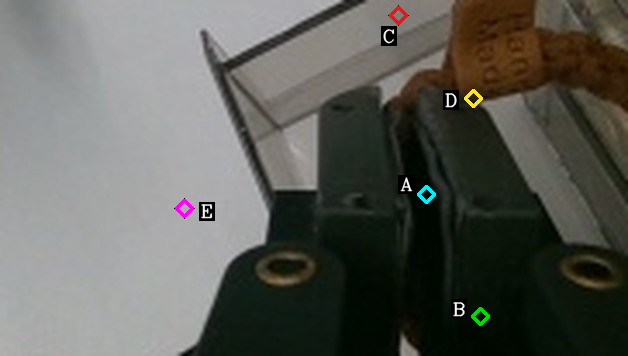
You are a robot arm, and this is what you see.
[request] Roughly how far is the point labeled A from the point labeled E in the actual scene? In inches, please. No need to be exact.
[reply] 5 inches.
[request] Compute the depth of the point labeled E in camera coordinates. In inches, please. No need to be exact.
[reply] 9 inches.
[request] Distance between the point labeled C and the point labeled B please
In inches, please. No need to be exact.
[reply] 2 inches.
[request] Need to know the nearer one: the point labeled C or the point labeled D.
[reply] The point labeled D.
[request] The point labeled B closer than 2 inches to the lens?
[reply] No.
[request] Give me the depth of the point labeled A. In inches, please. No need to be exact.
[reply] 3 inches.
